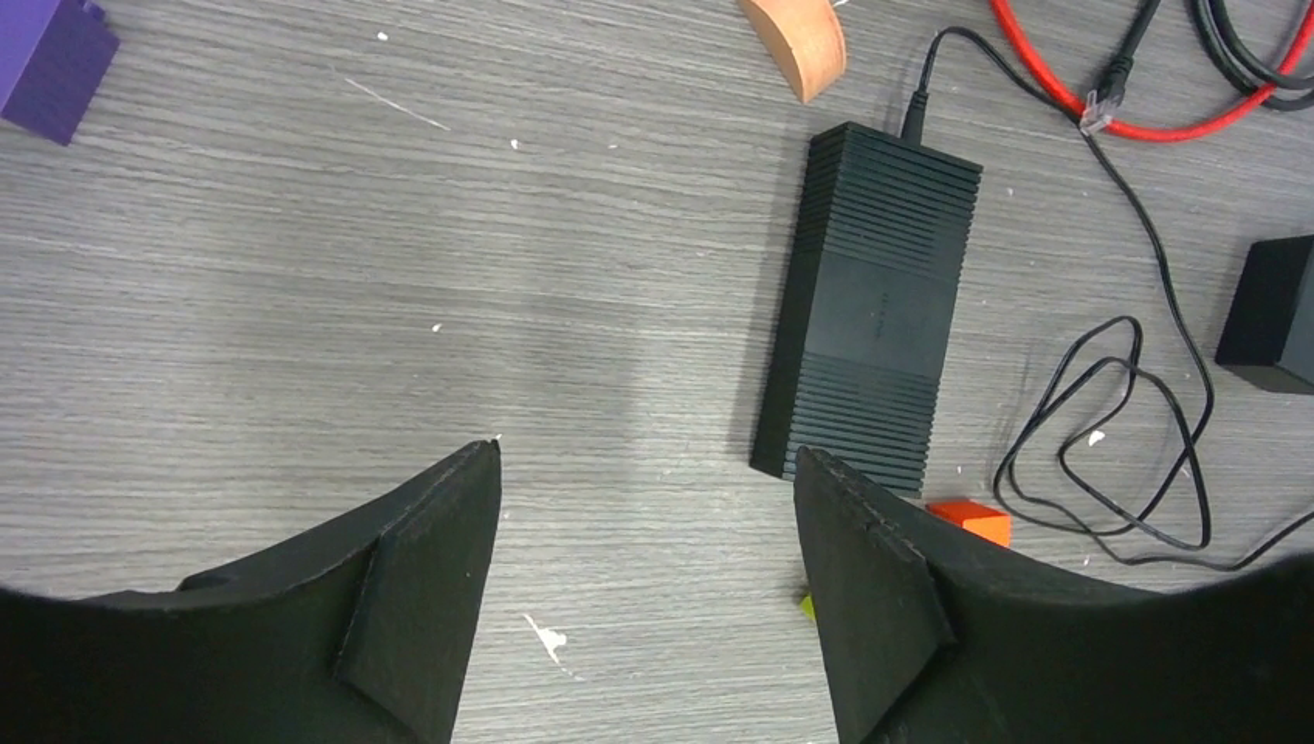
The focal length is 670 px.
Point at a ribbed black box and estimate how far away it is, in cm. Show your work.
Location: (876, 303)
Edge pixels: (785, 293), (948, 324)
Size in pixels = √((948 − 785)² + (324 − 293)²) = 166 px
Real size ≈ 6.8 cm
Distance = focal length × real size ÷ size in pixels = 670 × 6.8 ÷ 166 = 27.4 cm
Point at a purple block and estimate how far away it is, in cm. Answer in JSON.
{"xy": [55, 62], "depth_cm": 18.7}
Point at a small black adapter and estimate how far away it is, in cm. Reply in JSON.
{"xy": [1271, 310], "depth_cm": 33.2}
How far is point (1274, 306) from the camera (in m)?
0.331
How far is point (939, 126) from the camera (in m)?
0.294
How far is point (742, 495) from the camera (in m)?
0.279
